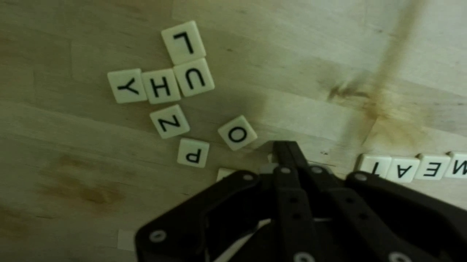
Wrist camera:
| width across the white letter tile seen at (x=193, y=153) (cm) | 2 |
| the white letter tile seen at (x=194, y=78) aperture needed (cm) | 2 |
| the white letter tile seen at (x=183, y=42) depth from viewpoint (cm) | 14 |
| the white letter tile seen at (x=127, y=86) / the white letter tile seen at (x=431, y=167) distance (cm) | 20 |
